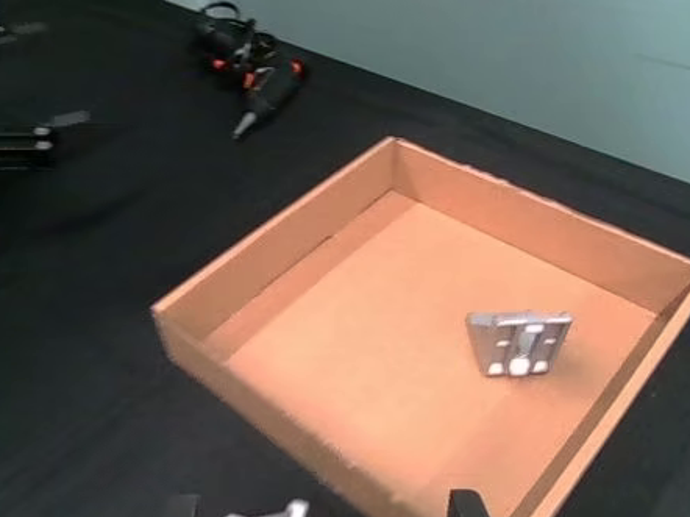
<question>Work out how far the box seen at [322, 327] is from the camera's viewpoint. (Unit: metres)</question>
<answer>0.346</answer>
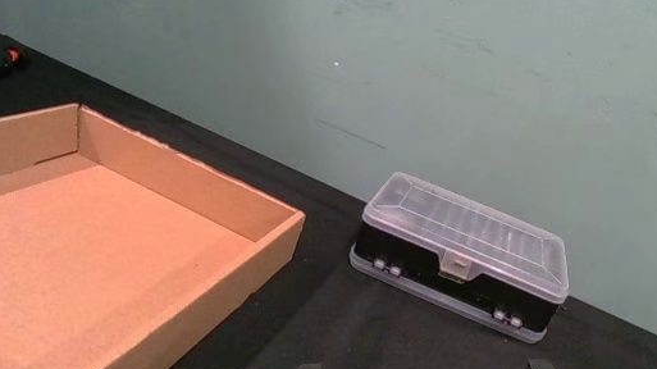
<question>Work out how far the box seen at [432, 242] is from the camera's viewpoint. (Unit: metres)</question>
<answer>0.353</answer>
